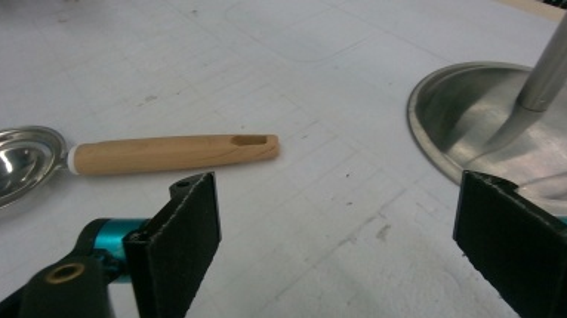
Prompt: Could you tell me how long the wooden handle near column 170, row 153 is in the real world? Use a full sentence.
Response: Lengthwise, the wooden handle near column 170, row 153 comes in at around 0.121 meters.

Prompt: How much jaw opening does the wooden handle near column 170, row 153 require? Use a full sentence.
Response: Edge to edge, the wooden handle near column 170, row 153 spans 0.019 meters.

Prompt: please estimate depth for the scoop near column 30, row 153
Use a full sentence.
Response: The distance between the lens and the scoop near column 30, row 153 is 0.201 meters.

Prompt: How far back from the lens is the wooden handle near column 170, row 153? Use a full sentence.
Response: The camera is separated from the wooden handle near column 170, row 153 by 0.188 meters.

